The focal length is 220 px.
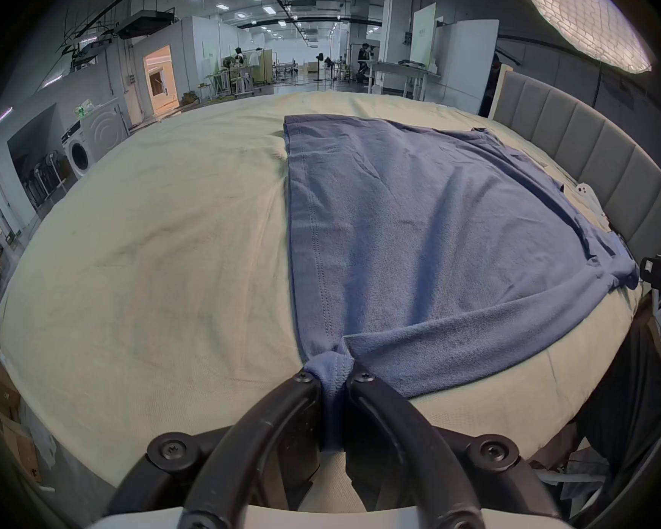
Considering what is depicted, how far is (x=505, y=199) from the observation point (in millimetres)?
227

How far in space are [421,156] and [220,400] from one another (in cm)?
35.6

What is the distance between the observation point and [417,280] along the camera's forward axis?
14.3 centimetres

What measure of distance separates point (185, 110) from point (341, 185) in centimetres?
612.2

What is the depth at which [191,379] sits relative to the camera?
0.312 ft

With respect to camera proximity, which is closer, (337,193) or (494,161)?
(337,193)

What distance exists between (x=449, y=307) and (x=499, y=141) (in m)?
0.532

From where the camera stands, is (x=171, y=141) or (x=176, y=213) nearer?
(x=176, y=213)

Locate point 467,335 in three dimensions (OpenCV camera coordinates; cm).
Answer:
(8.5, 4.4, 11.3)

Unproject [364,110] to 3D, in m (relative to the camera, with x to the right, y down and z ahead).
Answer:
(0.085, -0.395, 0.459)

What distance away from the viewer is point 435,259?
152 millimetres

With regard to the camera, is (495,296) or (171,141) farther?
(171,141)

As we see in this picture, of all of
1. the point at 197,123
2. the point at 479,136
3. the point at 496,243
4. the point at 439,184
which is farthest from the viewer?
the point at 197,123

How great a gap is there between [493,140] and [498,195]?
0.911 feet

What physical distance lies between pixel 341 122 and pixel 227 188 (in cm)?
24.4

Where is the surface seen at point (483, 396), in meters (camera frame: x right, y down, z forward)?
(0.094, 0.081, 0.095)

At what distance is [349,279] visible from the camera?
141 millimetres

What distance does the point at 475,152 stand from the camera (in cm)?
33.0

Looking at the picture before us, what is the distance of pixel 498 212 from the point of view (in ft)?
0.665

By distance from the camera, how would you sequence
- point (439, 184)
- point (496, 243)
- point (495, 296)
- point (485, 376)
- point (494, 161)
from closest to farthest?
point (485, 376)
point (495, 296)
point (496, 243)
point (439, 184)
point (494, 161)

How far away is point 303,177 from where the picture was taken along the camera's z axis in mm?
214

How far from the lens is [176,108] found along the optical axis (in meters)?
3.846

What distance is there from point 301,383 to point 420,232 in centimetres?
14.9
